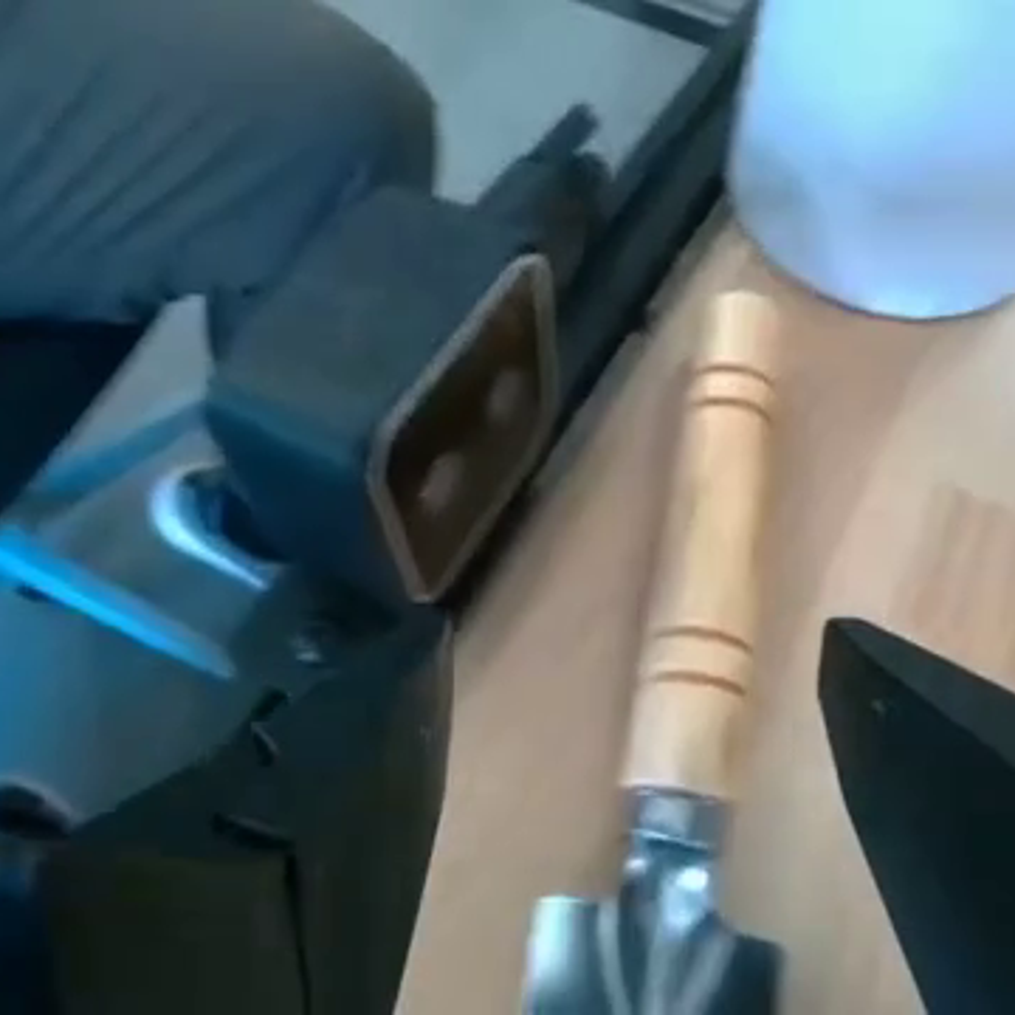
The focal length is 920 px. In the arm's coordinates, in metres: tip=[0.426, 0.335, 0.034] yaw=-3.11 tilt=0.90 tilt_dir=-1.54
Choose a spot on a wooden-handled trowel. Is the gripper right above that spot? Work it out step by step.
Wooden-handled trowel: at (638, 954)
Spot straight below the gripper: (633, 728)
Gap right in the picture ≈ 0.000 m
Gap up in the picture ≈ -0.030 m
Picture right, in the arm's axes = (cos(yaw), sin(yaw)) = (cos(-3.11), sin(-3.11)) = (-1.000, -0.032)
Picture up, in the arm's axes = (-sin(yaw), cos(yaw)) = (0.032, -1.000)
Move = gap right × picture right + gap up × picture up = 0.000 × (-1.000, -0.032) + (-0.030) × (0.032, -1.000) = (-0.001, 0.030) m
Goal = tip + move = (0.426, 0.335) + (-0.001, 0.030) = (0.425, 0.365) m
Distance to move = √((-0.001)² + 0.030²) = 0.030 m
Lined up (within 0.02 m)? 0.030 ≥ 0.02, so no
